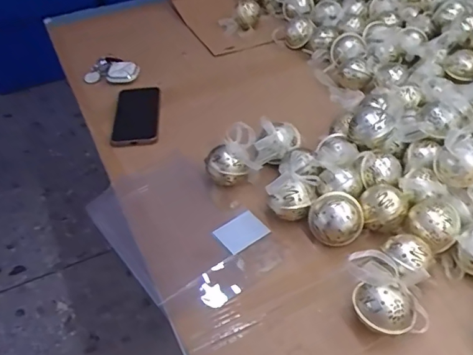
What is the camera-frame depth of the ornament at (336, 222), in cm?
53.5
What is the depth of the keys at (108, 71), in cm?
82.0
